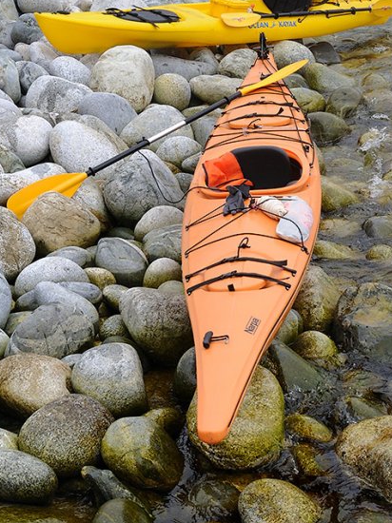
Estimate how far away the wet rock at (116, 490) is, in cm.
302.9
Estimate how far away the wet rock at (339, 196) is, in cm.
549.6
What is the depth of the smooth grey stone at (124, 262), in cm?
447.3
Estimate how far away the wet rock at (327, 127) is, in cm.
656.2
